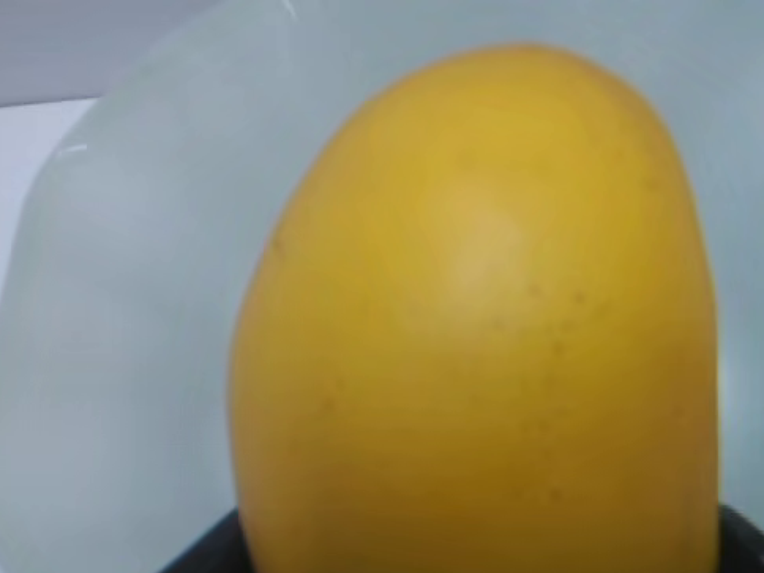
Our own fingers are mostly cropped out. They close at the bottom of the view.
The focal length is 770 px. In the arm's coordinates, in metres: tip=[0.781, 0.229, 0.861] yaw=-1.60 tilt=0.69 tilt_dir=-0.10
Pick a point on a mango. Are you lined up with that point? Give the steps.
Mango: at (472, 411)
Going straight down, the gripper lands at: (487, 562)
Error right in the image ≈ -0.004 m
Error up in the image ≈ 0.012 m
Image right, in the arm's axes = (cos(yaw), sin(yaw)) = (cos(-1.60), sin(-1.60)) = (-0.029, -1.000)
Image up, in the arm's axes = (-sin(yaw), cos(yaw)) = (1.000, -0.029)
Move = error right * image right + error up * image up = -0.004 * (-0.029, -1.000) + 0.012 * (1.000, -0.029) = (0.012, 0.004) m
Target = tip + move = (0.781, 0.229) + (0.012, 0.004) = (0.793, 0.233) m
Length of the move = sqrt(0.012^2 + 0.004^2) = 0.013 m
Lined up (within 0.02 m)? 0.013 < 0.02, so yes
